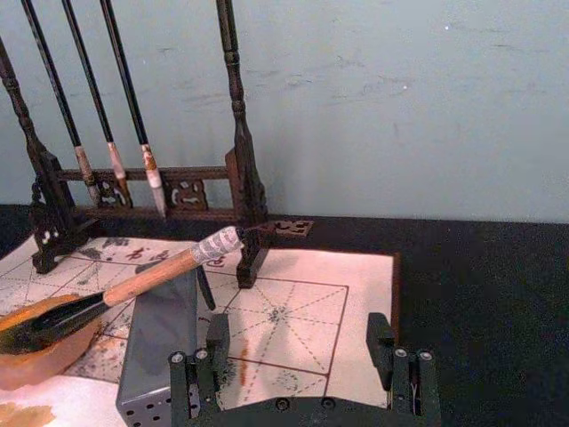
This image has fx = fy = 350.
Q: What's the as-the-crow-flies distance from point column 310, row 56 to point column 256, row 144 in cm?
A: They're about 12.5 centimeters apart.
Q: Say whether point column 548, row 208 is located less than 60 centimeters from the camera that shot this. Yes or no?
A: yes
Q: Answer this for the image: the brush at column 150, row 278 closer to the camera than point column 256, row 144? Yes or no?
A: yes
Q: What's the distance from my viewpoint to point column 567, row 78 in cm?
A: I'd estimate 32.6 centimeters.
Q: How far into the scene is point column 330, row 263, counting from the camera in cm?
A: Looks like 35.9 centimeters.
